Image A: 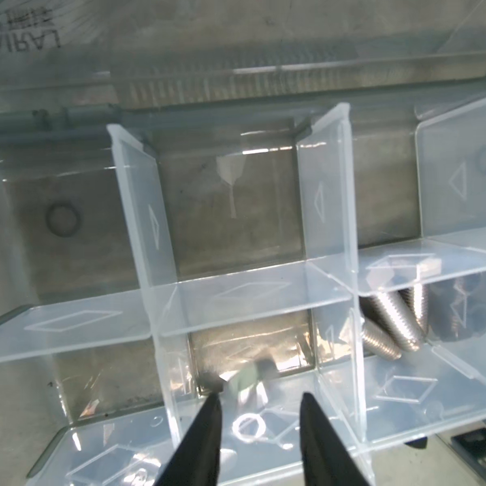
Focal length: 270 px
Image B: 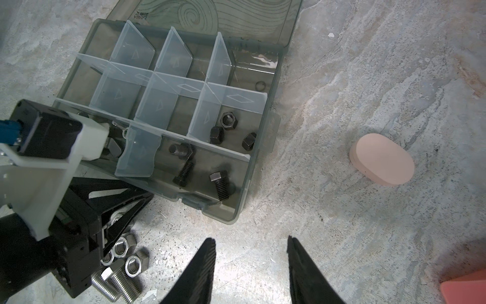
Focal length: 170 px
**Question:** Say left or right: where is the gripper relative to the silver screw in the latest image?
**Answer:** right

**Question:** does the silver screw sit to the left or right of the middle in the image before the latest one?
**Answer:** right

